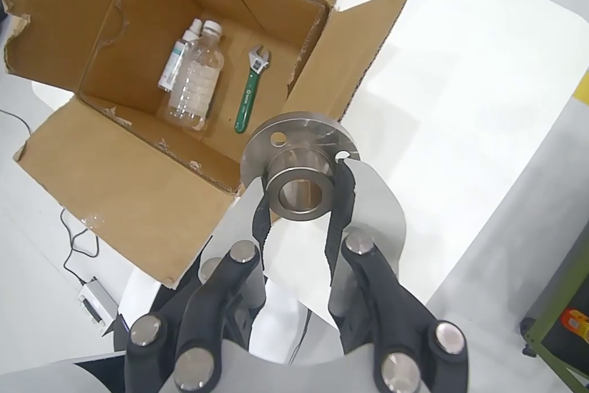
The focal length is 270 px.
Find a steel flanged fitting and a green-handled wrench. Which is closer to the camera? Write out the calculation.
Steel flanged fitting: pixel (303, 193), depth ≈ 13.7 cm
Green-handled wrench: pixel (259, 55), depth ≈ 47.1 cm
Depths: 13.7 < 47.1
Closer: steel flanged fitting
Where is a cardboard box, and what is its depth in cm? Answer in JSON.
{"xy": [102, 7], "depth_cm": 35.3}
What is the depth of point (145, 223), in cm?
30.3
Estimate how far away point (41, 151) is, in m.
0.343
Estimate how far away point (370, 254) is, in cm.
8.4
